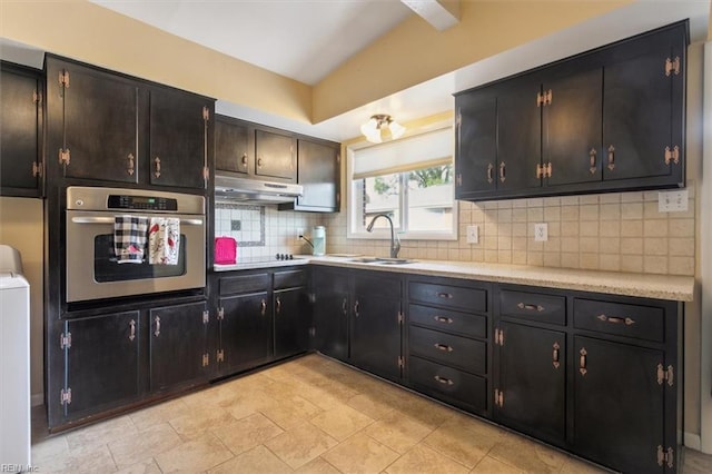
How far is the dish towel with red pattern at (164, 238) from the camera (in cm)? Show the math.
Endpoints: (164, 217), (164, 264)
Real size ≈ 31.6 cm
Apparent size = 264 - 217 = 47 px
Focal length ≈ 340 px
Depth = focal length · real size / apparent size = 340 · 31.6 / 47 = 228.6 cm
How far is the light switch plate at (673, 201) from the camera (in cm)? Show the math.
Endpoints: (658, 201), (688, 201)
Real size ≈ 17.2 cm
Apparent size = 688 - 658 = 30 px
Depth = focal length · real size / apparent size = 340 · 17.2 / 30 = 194.9 cm
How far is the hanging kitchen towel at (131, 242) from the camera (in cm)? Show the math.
Endpoints: (131, 215), (131, 263)
Real size ≈ 30.0 cm
Apparent size = 263 - 215 = 48 px
Depth = focal length · real size / apparent size = 340 · 30.0 / 48 = 212.5 cm
